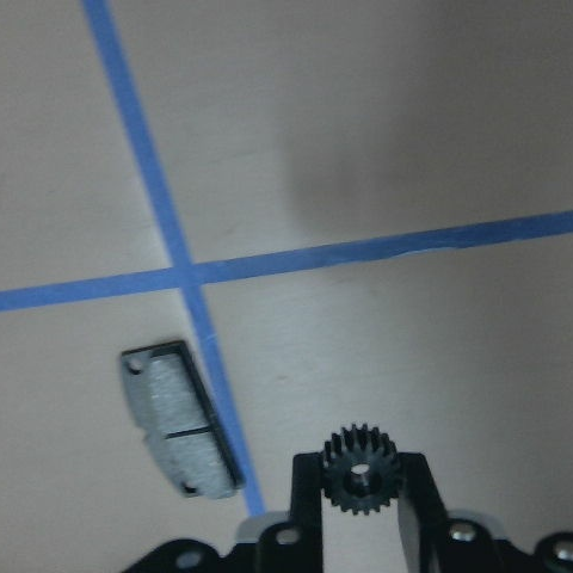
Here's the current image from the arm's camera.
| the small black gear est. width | 20mm |
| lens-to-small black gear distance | 145mm |
